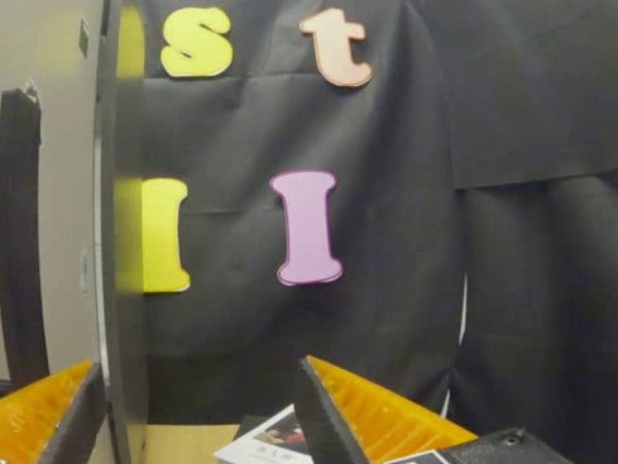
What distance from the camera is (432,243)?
1064 millimetres

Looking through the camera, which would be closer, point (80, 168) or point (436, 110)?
point (80, 168)

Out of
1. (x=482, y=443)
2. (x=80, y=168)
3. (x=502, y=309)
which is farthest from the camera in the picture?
(x=502, y=309)

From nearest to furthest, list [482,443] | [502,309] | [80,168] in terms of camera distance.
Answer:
1. [482,443]
2. [80,168]
3. [502,309]

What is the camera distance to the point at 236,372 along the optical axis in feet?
3.26

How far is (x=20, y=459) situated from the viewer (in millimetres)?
66

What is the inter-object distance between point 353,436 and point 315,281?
2.913 feet

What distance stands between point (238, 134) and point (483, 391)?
1016mm

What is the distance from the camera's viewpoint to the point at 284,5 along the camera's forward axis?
106.2cm

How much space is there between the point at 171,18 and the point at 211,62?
20.7 centimetres

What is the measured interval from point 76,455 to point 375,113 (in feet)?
3.55

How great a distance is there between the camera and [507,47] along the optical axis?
84.8 centimetres

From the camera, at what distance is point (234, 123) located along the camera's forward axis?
1.00 metres

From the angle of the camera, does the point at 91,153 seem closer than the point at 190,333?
Yes

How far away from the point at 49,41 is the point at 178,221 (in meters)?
0.77

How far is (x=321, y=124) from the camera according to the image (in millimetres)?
1036

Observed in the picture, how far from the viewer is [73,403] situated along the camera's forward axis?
0.10m

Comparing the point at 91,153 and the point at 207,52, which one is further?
the point at 207,52

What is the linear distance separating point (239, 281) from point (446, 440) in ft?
3.00

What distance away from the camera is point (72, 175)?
0.31m

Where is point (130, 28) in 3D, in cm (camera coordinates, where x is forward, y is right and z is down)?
(49.9, -25.3, -35.6)

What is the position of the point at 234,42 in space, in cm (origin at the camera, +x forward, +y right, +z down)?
(100.2, -18.0, -60.0)

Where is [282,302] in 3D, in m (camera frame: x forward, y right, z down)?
(1.003, -0.061, 0.202)
